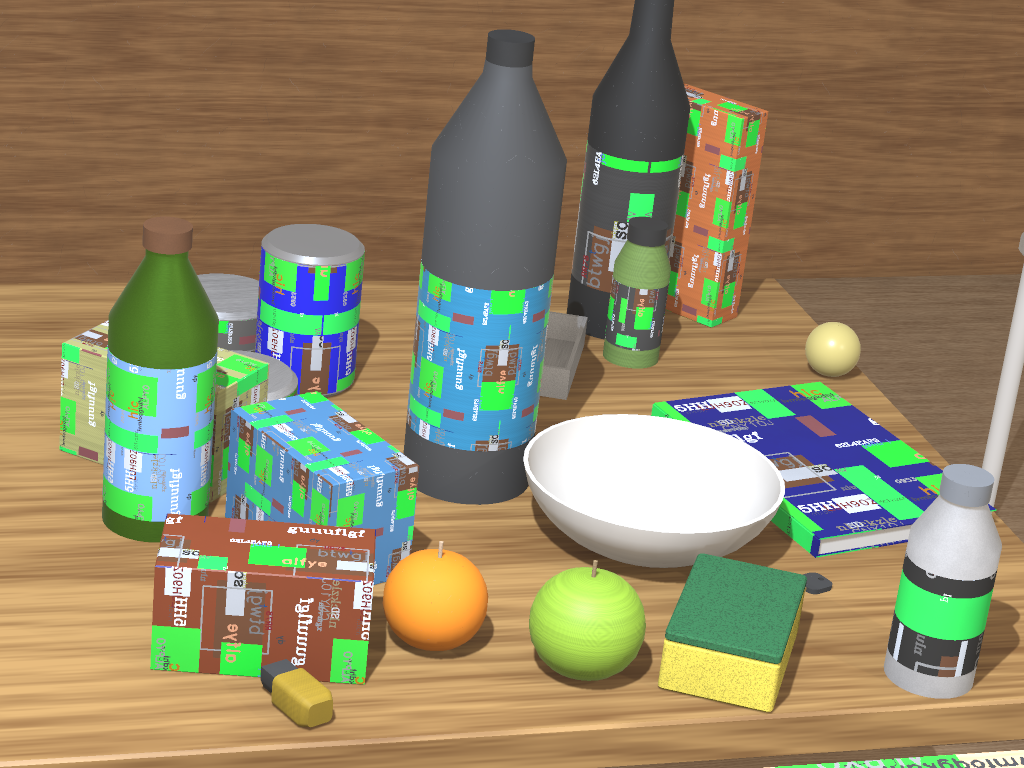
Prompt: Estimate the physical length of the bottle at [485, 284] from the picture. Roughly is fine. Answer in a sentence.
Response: It's 0.3m long.

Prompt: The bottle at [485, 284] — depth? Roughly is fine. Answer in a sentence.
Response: It's 1.5m away.

